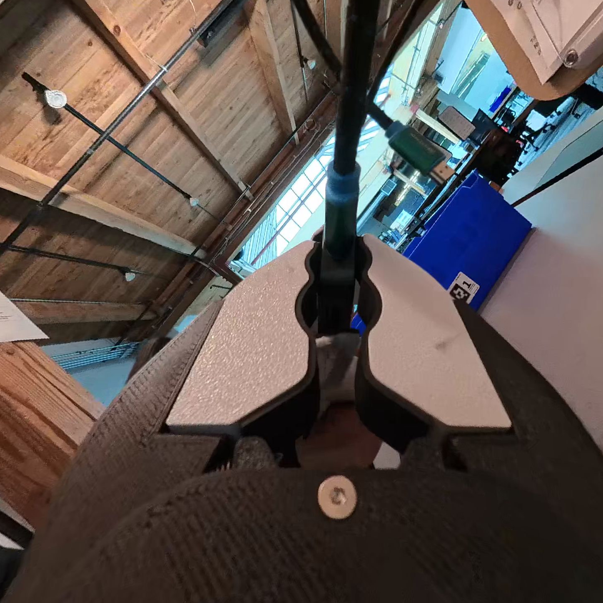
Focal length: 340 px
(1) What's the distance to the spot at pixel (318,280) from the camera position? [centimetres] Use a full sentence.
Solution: Measured from the camera, the spot at pixel (318,280) is 11.9 centimetres away.
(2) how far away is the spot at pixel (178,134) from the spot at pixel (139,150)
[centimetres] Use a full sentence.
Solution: The vector from the spot at pixel (139,150) to the spot at pixel (178,134) has a length of 48.2 centimetres.
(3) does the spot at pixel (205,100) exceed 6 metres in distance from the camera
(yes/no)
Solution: No.
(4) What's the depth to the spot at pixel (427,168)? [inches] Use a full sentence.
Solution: The spot at pixel (427,168) has a depth from the camera of 3.4 inches.
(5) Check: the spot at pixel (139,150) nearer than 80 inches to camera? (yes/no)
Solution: No.
